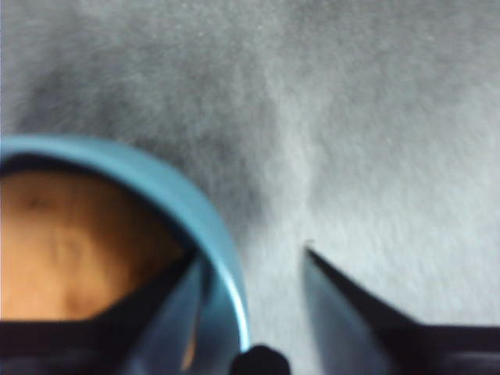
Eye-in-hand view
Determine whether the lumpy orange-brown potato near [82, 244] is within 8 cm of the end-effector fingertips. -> yep
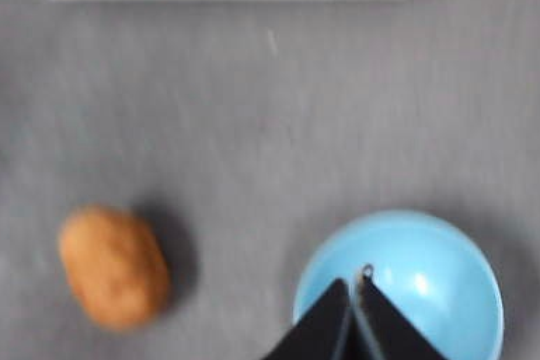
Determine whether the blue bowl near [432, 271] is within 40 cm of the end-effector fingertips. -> yep
